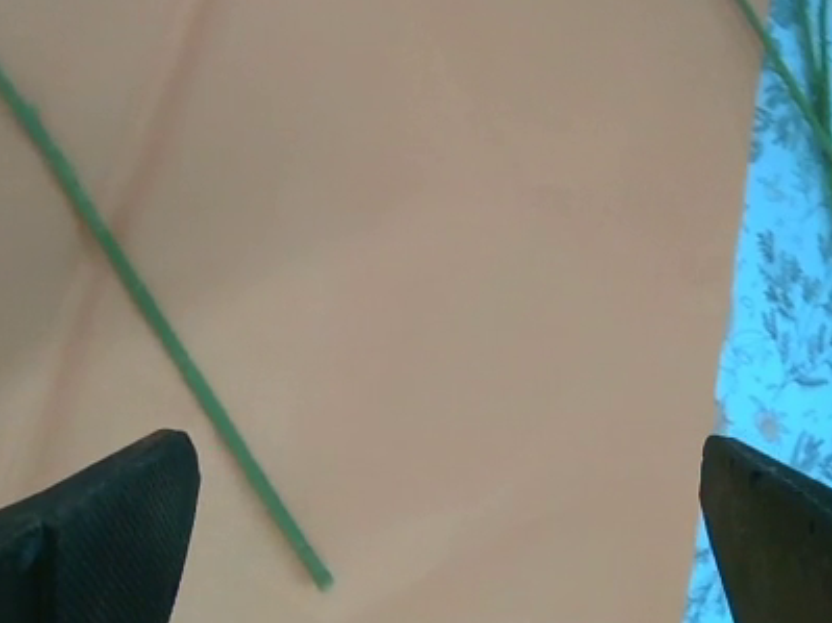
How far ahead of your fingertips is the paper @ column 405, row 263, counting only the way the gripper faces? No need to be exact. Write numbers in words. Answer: fifteen centimetres
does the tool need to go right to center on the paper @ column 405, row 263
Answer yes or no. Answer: no
